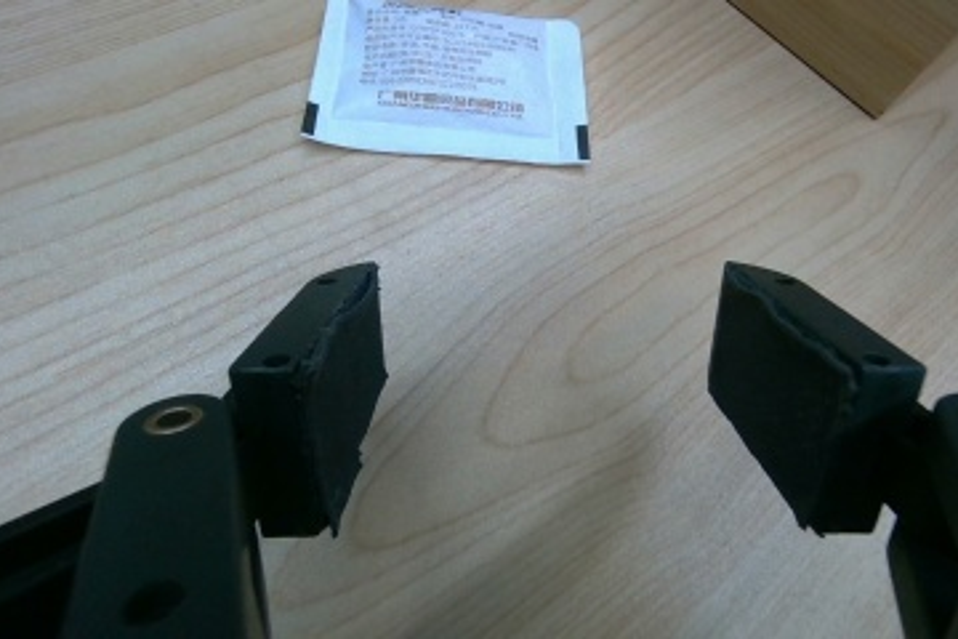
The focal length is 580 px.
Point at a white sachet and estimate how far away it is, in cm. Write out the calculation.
Position in the image: (437, 81)
Edge pixels: (315, 69), (583, 94)
Size in the image = √((583 - 315)² + (94 - 69)²) = 269 px
True size ≈ 6.8 cm
Depth = focal length × true size / size in the image = 580 × 6.8 / 269 = 14.7 cm
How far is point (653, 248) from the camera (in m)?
0.136
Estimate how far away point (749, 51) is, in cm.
17.3
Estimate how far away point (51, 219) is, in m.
0.116
